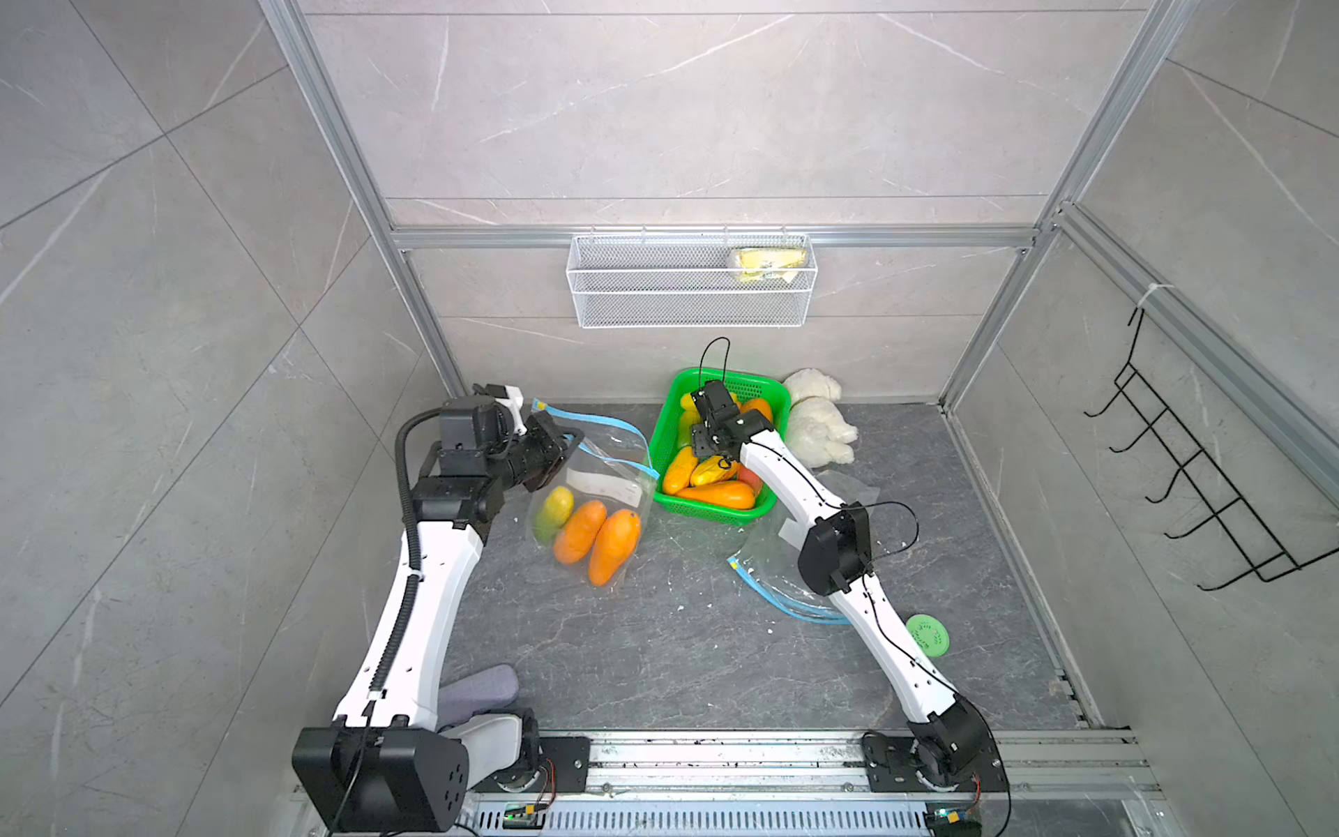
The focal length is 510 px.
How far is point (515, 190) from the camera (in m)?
0.891
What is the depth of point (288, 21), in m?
0.688
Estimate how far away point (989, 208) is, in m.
0.916
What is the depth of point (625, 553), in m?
0.890
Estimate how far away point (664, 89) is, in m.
0.764
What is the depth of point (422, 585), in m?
0.457
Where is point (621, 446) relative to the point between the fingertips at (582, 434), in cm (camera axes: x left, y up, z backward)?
-4.9, -1.9, -6.3
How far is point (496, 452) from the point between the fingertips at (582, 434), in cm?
17.5
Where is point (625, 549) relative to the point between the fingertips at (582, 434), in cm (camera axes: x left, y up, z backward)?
-4.9, -19.8, -13.6
